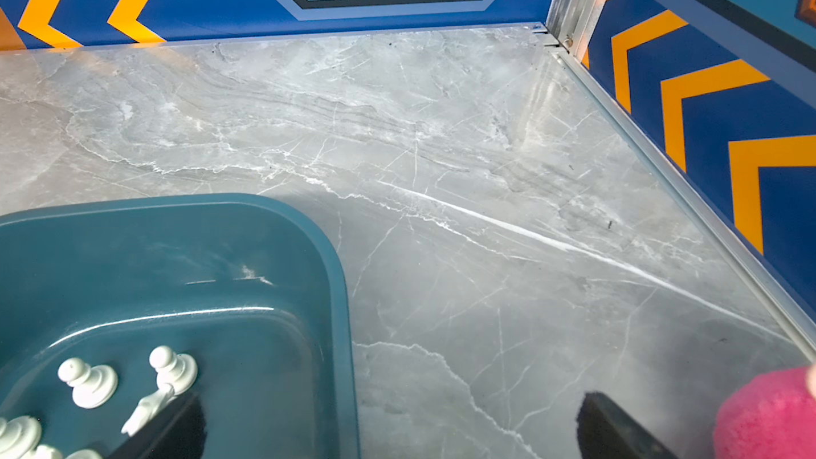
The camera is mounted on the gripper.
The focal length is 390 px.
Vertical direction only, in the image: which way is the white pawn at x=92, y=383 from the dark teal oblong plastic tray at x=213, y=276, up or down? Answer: Down
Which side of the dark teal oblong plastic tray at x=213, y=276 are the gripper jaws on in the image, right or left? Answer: Right
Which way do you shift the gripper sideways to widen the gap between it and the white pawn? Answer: Right
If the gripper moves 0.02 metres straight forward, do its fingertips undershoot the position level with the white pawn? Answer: Yes
